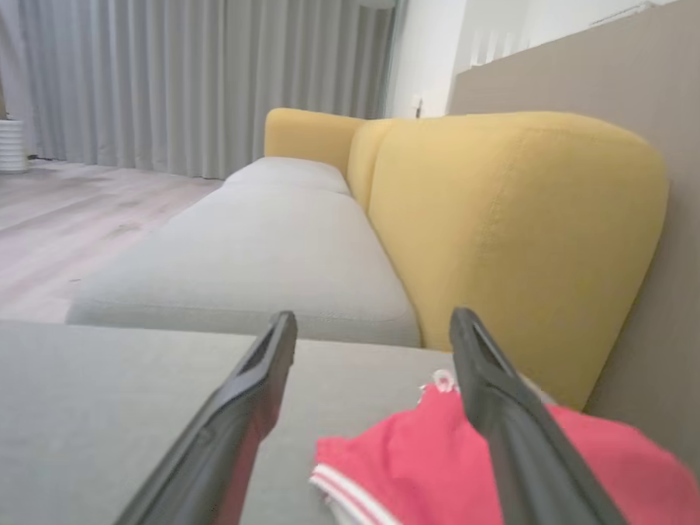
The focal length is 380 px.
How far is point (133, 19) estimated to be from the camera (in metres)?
3.172

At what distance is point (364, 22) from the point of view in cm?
333.3

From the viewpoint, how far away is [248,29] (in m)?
3.284

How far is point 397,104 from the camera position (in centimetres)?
290.8

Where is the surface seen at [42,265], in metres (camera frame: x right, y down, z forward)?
(-1.119, 0.012, 1.416)

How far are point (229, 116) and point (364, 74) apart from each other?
1234mm

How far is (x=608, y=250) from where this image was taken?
0.538 m

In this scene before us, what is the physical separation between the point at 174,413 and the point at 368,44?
3686mm

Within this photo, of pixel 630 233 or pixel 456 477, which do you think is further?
pixel 630 233

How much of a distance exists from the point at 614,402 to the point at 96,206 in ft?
8.427

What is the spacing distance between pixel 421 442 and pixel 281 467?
3.96 inches

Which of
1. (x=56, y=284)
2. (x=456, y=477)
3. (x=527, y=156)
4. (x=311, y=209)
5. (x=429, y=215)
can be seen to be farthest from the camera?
(x=56, y=284)

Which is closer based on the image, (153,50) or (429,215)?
(429,215)

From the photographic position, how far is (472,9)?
63.61 inches

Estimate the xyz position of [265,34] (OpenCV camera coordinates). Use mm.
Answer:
(-693, -1878, 3302)

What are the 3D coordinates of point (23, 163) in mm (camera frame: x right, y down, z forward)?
(-2380, -723, 2876)

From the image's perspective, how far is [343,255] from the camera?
799 millimetres

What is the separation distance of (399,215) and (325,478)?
828 mm

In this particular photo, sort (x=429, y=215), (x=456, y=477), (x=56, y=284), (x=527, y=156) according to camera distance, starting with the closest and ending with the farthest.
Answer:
(x=456, y=477) < (x=527, y=156) < (x=429, y=215) < (x=56, y=284)

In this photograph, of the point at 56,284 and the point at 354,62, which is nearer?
the point at 56,284

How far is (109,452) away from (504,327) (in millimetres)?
516

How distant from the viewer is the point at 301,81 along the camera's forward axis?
3434 mm

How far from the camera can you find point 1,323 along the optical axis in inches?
15.86
